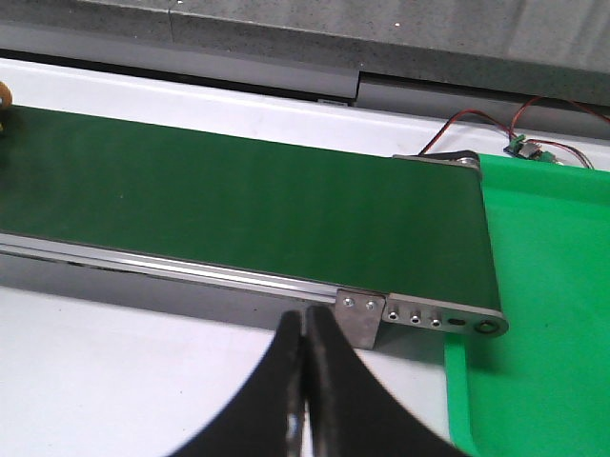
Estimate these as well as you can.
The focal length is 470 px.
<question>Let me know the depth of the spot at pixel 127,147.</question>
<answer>15.9 in</answer>
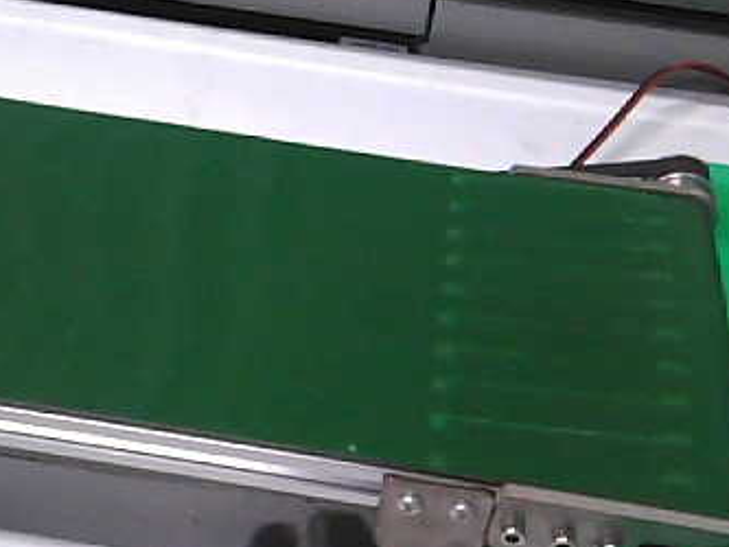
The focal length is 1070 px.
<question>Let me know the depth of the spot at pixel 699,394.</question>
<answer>13.6 in</answer>
